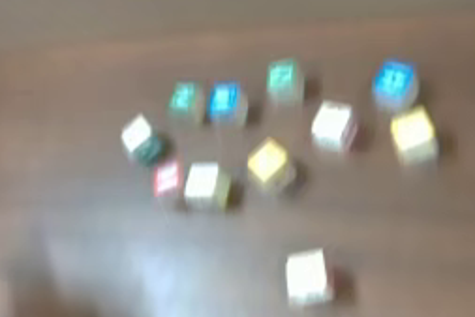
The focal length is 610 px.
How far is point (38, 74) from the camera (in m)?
0.83
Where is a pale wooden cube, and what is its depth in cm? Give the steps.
Pixel: (308, 271)
Edge pixels: (307, 252), (312, 304)
Size in the image = sqrt((312 - 307)^2 + (304 - 252)^2) = 52 px
Physical size ≈ 4.2 cm
Depth = focal length * physical size / size in the image = 610 * 4.2 / 52 = 49.3 cm
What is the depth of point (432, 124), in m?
0.55
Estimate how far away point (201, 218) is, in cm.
59.9
